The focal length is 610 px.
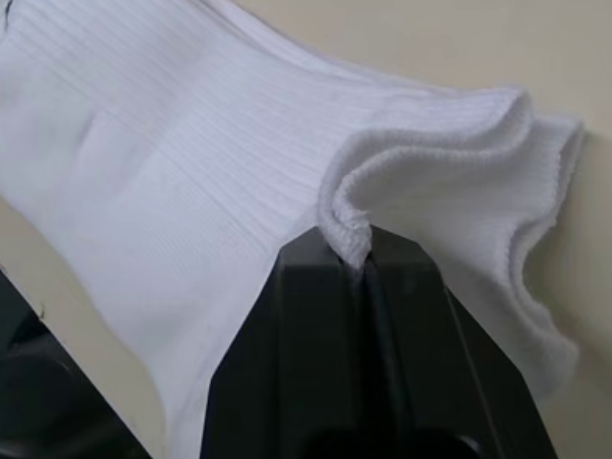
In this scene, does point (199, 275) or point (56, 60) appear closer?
point (199, 275)

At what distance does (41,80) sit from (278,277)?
0.135 metres

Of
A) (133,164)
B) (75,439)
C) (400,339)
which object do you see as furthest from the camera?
(75,439)

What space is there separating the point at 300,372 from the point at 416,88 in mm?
90

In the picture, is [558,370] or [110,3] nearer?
[558,370]

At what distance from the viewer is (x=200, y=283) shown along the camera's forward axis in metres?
0.135

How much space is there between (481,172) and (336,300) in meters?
0.049

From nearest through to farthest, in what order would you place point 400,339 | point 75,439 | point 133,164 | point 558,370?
point 400,339, point 558,370, point 133,164, point 75,439

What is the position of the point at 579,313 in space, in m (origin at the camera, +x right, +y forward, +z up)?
(0.050, 0.113, -0.015)

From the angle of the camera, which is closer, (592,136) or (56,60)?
(592,136)

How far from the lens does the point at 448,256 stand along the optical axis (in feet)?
0.349

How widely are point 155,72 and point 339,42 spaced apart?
0.051 m

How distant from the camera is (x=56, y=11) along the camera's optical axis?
0.177m

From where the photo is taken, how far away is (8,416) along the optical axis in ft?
1.061

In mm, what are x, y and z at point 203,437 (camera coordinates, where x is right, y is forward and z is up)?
(-10, 62, -21)

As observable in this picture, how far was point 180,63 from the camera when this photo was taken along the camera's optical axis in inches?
6.36

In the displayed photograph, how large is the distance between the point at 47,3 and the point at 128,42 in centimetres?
3.5

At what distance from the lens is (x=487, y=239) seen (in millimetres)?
109

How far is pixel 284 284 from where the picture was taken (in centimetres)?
7.2

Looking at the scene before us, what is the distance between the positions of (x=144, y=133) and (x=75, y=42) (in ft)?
0.130

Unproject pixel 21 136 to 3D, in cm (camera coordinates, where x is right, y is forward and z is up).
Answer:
(-8.7, 18.2, 2.8)

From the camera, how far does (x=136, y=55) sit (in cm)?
16.6

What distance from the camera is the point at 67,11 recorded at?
0.176 meters
